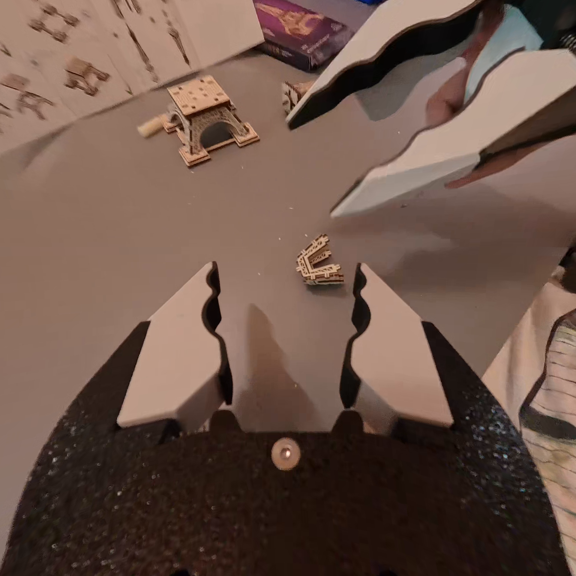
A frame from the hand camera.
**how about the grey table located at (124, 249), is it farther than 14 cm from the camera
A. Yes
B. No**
A

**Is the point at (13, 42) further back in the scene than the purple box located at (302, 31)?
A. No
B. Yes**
A

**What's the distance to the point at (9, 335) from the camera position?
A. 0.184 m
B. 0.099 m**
A

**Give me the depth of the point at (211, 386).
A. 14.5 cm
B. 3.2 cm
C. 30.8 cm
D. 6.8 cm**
D

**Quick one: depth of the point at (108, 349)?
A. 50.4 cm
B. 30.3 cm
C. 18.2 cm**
C

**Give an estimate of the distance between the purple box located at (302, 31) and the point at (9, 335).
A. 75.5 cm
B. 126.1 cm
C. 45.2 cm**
C

